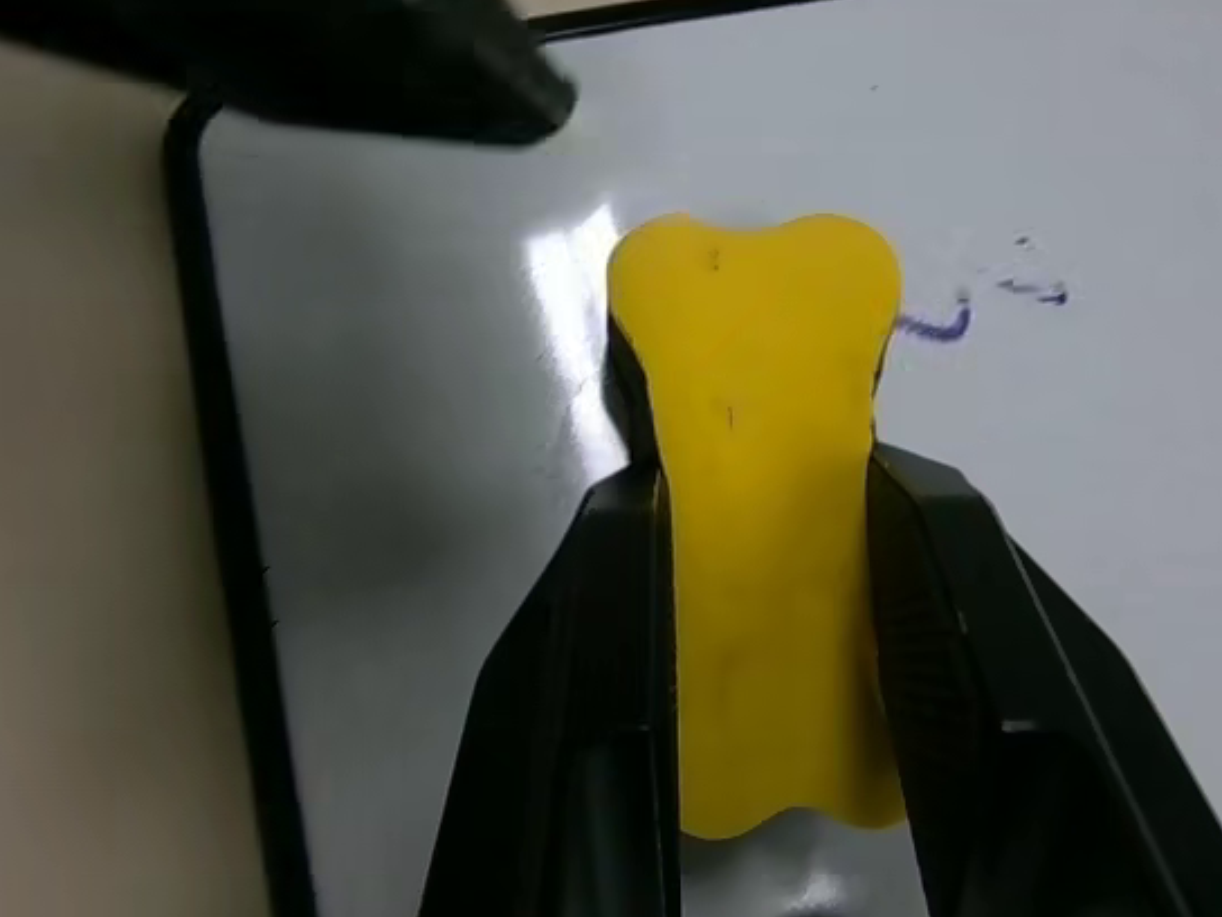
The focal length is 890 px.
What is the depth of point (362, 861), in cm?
9.6
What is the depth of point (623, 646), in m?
0.067
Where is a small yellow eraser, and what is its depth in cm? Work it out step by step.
Position in the image: (758, 329)
Edges: (754, 232), (757, 823)
Size in the image = sqrt((757 - 754)^2 + (823 - 232)^2) = 591 px
Actual size ≈ 6.5 cm
Depth = focal length * actual size / size in the image = 890 * 6.5 / 591 = 9.8 cm
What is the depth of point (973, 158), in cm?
13.7
